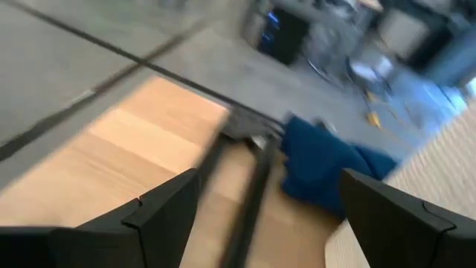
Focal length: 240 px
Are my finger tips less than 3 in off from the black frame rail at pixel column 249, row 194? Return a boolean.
false
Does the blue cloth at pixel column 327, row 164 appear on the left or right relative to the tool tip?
Right, that's it.
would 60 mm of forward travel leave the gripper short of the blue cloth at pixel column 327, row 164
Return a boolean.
true
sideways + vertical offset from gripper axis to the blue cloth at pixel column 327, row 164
Move the gripper 3.1 in right and 2.1 in down.
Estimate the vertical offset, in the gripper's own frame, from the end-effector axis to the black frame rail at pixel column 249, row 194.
Go 3.2 in down.
